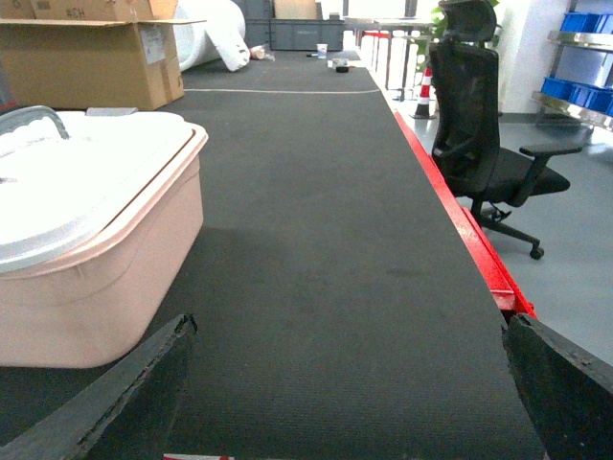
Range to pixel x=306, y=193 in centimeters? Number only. 69.4
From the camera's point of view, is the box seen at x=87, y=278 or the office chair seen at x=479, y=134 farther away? office chair
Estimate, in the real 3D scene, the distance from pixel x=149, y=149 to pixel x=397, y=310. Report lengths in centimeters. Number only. 31.3
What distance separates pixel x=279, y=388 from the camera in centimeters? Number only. 34.3
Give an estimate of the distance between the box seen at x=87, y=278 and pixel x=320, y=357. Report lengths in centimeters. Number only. 21.3
